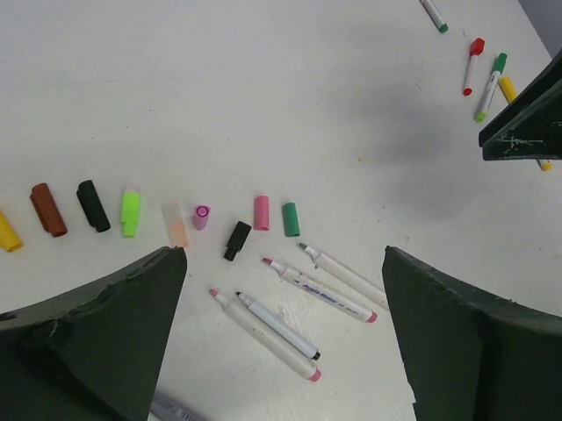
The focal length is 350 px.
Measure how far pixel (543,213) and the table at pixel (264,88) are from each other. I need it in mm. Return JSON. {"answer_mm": 368}
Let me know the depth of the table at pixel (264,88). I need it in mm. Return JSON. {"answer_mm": 361}
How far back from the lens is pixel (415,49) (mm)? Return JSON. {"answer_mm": 451}
